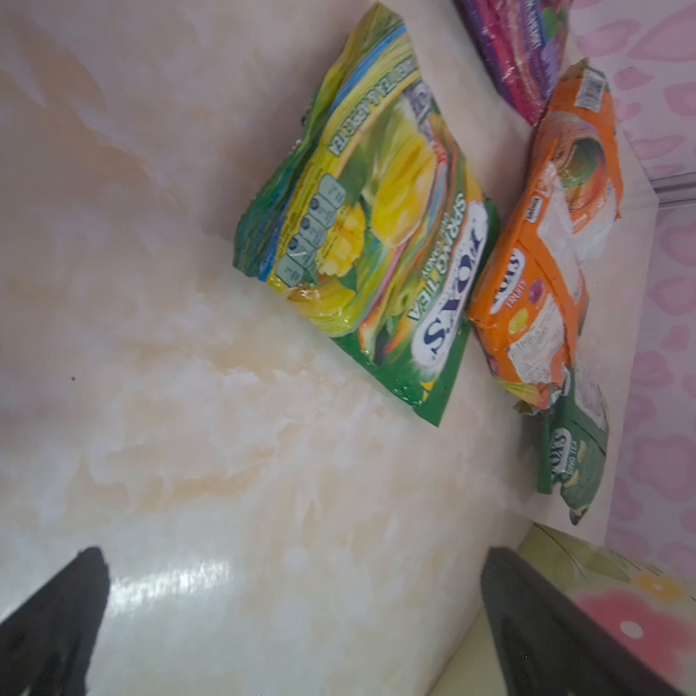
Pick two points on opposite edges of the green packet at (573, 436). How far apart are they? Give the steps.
Real size ≈ 12.1 cm
Edges: (569, 510), (578, 366)
Size in pixels = √((578 - 569)² + (510 - 366)²) = 144 px
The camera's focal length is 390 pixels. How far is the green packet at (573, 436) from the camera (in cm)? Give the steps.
Distance from the camera = focal length × real size / size in pixels = 390 × 12.1 / 144 = 32.8 cm
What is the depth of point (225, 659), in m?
0.174
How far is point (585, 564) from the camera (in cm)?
31.0
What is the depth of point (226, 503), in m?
0.167
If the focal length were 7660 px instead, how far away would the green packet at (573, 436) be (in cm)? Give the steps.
Distance from the camera = focal length × real size / size in pixels = 7660 × 12.1 / 144 = 643.7 cm
